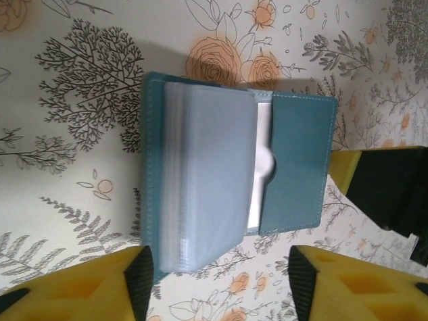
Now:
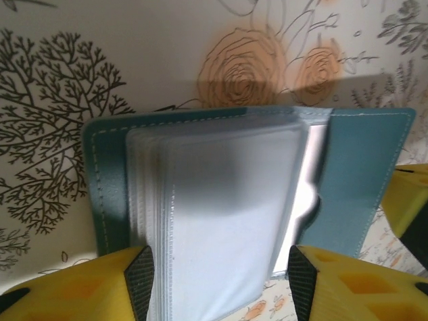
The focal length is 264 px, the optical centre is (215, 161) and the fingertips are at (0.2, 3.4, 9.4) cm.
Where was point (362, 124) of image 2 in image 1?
[297, 105]
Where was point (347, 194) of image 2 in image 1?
[297, 161]
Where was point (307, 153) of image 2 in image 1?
[258, 124]
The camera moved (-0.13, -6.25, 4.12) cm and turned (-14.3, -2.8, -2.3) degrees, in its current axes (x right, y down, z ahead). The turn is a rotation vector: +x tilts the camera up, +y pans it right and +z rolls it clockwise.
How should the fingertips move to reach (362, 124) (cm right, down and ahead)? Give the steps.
In image 1: (297, 105)
Lens distortion: small
Without the rotation = (297, 105) rotated by (14.3, 2.8, 2.3) degrees = (323, 33)
Parallax in y = 33 - 124 = -91 px
Pixels from centre = 33 - 161 = -128 px
Depth = (focal length · move down - pixels from centre · move ahead) / parallax = (264 · (-6.25) - (-128) · 4.12) / (-91) = (-1650 - (-527.36)) / (-91) = -1122.64 / (-91) = 12.3 cm
Right of the camera = (x - centre x) · depth / focal length = (362 - 215) · 12.3 / 264 = 6.8 cm
Down from the camera = (y - centre y) · depth / focal length = (124 - 161) · 12.3 / 264 = -1.7 cm
Offset = (right, down, depth) - fingertips = (6.8, -1.7, 12.3) - (0.2, 3.4, 9.4) = (6.6, -5.1, 2.9) cm
Is that point where the fingertips would close? no
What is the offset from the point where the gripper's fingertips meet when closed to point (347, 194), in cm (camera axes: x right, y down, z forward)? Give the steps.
In image 1: (297, 161)
Lens distortion: small
Without the rotation = (297, 161) rotated by (14.3, 2.8, 2.3) degrees = (315, 97)
Parallax in y = 97 - 194 = -97 px
Pixels from centre = 97 - 161 = -64 px
Depth = (focal length · move down - pixels from centre · move ahead) / parallax = (264 · (-6.25) - (-64) · 4.12) / (-97) = (-1650 - (-263.68)) / (-97) = -1386.32 / (-97) = 14.3 cm
Right of the camera = (x - centre x) · depth / focal length = (347 - 215) · 14.3 / 264 = 7.2 cm
Down from the camera = (y - centre y) · depth / focal length = (194 - 161) · 14.3 / 264 = 1.8 cm
Offset = (right, down, depth) - fingertips = (7.2, 1.8, 14.3) - (0.2, 3.4, 9.4) = (7.0, -1.6, 4.9) cm
Is that point where the fingertips would close? no
